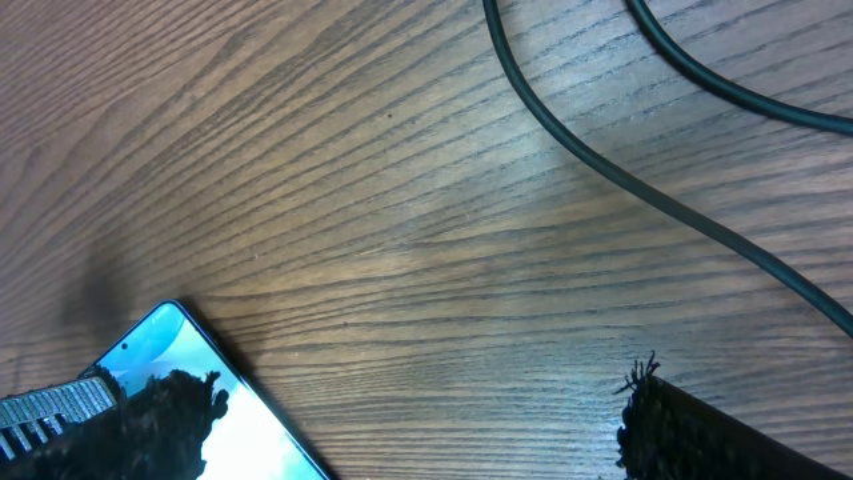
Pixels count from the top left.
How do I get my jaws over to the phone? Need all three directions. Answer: 94 mm left, 138 mm down, 99 mm forward
